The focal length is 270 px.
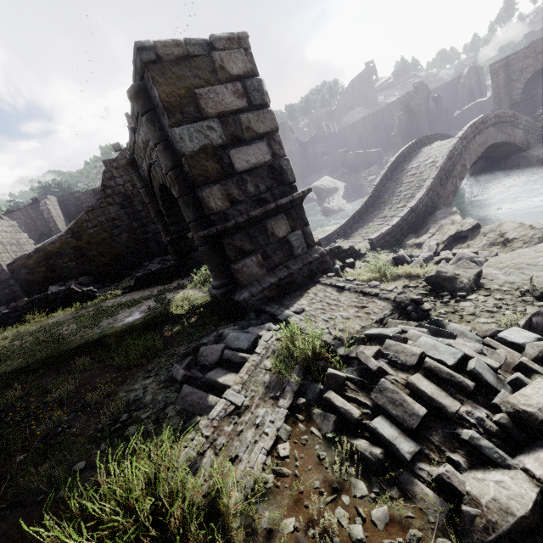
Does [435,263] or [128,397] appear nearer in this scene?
[128,397]

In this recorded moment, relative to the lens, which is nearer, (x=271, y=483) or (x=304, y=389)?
(x=271, y=483)

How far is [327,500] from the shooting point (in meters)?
2.65

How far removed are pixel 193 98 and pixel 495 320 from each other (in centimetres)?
725

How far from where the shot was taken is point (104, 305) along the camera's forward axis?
863cm

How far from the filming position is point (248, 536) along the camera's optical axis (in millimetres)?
2471

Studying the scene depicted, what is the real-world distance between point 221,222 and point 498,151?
66.3 feet

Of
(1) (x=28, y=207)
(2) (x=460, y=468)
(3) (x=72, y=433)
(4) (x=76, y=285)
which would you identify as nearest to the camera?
(2) (x=460, y=468)

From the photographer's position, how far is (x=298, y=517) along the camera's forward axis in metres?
2.52

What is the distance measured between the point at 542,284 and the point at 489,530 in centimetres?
469

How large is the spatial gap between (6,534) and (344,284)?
20.1 ft

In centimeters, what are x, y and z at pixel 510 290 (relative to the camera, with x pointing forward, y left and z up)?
(547, -481, -38)

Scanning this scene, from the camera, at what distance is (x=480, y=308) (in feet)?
16.7

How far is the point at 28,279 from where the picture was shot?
13859 millimetres

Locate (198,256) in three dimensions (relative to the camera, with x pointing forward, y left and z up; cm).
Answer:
(1173, 317, 64)

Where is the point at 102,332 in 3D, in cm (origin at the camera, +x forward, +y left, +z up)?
(701, 437, -157)

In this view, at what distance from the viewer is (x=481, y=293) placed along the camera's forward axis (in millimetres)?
5621

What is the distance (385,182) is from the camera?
16844 mm

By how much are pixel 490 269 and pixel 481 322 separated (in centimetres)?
289

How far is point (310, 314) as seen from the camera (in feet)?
18.5

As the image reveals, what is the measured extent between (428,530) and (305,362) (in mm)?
2235

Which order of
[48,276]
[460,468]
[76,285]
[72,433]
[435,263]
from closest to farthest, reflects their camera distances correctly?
[460,468]
[72,433]
[435,263]
[76,285]
[48,276]

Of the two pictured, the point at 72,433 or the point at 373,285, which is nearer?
the point at 72,433
